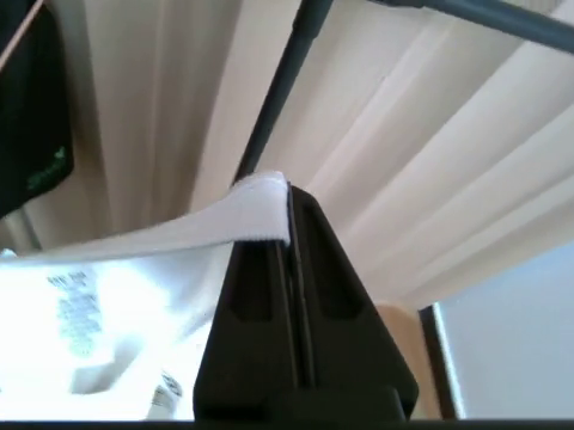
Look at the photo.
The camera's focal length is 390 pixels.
[INFO] the spot at 168,159 z-depth: 32.8 inches
[INFO] the spot at 499,357 camera depth: 49.7 inches
[INFO] distance the spot at 567,407 to the spot at 499,357: 8.5 inches
[INFO] the spot at 414,357 camera distance: 60.2 inches
